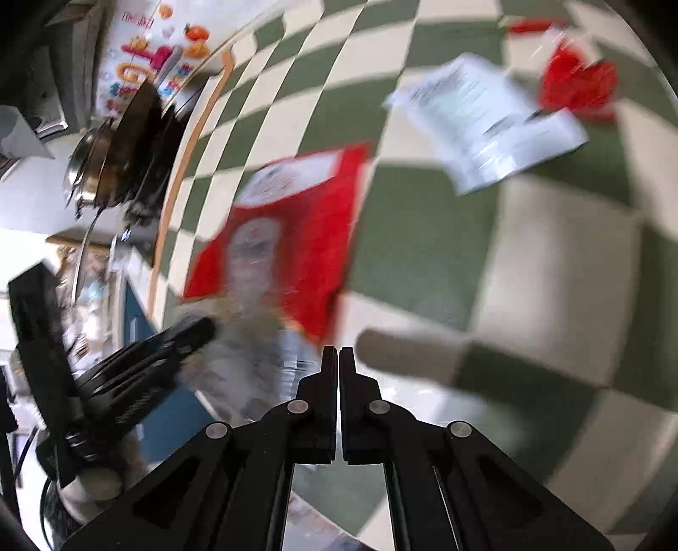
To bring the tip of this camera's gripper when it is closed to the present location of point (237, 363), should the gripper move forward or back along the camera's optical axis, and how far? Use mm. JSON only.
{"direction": "forward", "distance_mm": 49}

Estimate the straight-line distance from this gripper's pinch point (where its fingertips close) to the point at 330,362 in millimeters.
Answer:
22

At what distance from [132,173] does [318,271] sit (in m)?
0.434

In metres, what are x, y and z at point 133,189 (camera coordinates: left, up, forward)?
(0.366, 0.185, 0.353)

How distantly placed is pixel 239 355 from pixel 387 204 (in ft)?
0.463

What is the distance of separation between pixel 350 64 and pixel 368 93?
0.051m

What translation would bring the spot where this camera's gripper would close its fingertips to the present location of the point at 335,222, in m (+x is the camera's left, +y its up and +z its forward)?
(0.001, 0.076, 0.020)

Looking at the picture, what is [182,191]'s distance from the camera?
0.320 meters

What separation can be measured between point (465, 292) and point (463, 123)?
0.294 ft

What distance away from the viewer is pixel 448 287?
111mm

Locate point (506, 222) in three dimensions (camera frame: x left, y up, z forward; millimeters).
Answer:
(-75, 30, 96)

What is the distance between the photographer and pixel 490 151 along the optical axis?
0.327ft

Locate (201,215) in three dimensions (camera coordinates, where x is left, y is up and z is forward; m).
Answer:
(0.152, 0.086, 0.266)

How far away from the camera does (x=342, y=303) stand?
143 mm

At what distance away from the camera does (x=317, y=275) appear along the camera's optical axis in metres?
0.151

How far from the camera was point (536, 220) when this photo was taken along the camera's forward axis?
8.7cm

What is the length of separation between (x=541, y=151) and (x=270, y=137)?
20.7 centimetres

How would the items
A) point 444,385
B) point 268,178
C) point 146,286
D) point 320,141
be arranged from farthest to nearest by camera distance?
point 146,286 > point 268,178 > point 320,141 > point 444,385

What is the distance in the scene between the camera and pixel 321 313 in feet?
0.485

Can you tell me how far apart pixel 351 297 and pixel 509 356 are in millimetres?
84

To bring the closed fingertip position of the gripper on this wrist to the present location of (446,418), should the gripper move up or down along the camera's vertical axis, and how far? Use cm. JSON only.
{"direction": "down", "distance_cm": 2.2}

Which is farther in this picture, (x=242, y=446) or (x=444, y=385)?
(x=444, y=385)

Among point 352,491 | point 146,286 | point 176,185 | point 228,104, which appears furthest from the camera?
point 146,286

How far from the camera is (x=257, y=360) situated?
0.170 m

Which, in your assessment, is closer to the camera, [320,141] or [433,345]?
[433,345]

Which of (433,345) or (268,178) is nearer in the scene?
(433,345)

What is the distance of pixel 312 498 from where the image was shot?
143 mm
